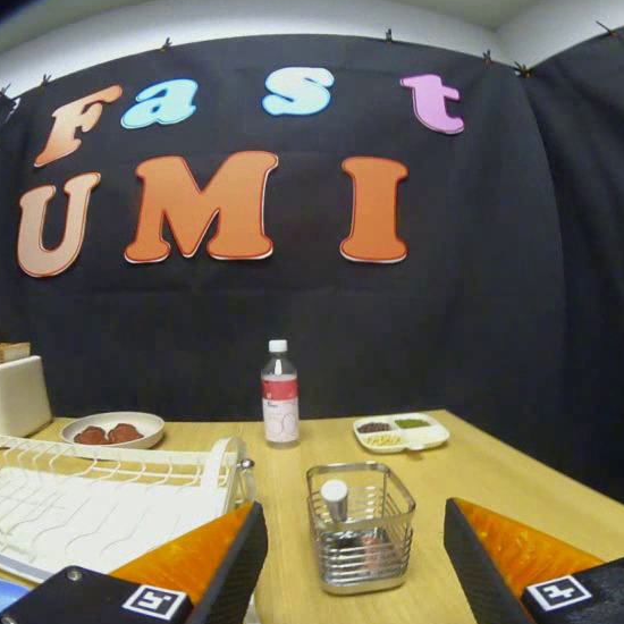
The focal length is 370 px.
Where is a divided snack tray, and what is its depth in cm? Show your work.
Position in the image: (399, 431)
Edges: (355, 437), (447, 430)
Apparent size = sqrt((447 - 355)^2 + (437 - 430)^2) = 92 px
Physical size ≈ 15.8 cm
Distance = focal length * physical size / apparent size = 370 * 15.8 / 92 = 63.5 cm
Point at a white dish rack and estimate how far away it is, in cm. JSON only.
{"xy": [64, 489], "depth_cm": 33.0}
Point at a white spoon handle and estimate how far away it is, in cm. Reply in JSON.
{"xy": [335, 494], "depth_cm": 19.4}
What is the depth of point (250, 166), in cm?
73.9
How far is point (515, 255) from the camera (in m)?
0.824
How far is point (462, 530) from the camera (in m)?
0.119
